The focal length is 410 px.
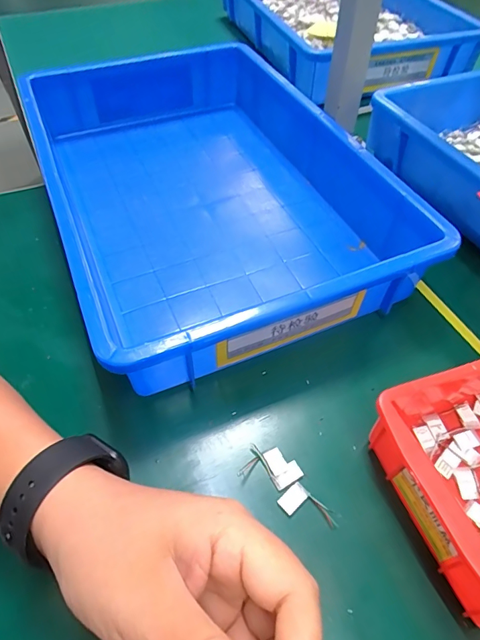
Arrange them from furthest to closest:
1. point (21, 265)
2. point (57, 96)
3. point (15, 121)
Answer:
point (15, 121), point (57, 96), point (21, 265)

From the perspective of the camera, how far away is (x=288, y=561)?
0.550 feet

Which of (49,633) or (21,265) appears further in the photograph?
(21,265)

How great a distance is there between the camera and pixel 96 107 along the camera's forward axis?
49.8 centimetres

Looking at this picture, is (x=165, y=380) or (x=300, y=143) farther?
(x=300, y=143)

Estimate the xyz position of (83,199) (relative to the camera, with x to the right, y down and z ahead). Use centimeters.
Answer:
(-16.6, -12.8, 44.0)

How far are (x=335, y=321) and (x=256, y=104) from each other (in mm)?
349

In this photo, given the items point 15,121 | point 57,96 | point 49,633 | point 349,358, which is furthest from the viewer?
point 15,121

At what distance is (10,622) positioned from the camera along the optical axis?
224 mm

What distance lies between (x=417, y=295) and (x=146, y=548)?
1.011 ft

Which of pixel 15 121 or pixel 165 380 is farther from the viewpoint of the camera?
pixel 15 121

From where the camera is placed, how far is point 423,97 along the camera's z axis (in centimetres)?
47.4

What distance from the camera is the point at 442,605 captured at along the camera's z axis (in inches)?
9.59

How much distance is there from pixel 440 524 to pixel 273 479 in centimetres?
10.3

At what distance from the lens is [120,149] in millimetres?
503

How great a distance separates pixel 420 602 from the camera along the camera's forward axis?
9.60 inches

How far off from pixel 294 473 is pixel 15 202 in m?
0.39

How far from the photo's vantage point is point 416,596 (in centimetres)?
24.6

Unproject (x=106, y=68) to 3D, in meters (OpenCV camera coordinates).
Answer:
(-0.152, -0.287, 0.474)

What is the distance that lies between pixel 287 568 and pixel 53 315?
0.28 meters

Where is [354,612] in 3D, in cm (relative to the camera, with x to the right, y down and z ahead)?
(6.6, 16.9, 23.9)

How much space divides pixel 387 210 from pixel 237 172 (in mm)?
192

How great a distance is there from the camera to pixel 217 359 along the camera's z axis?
1.051 feet
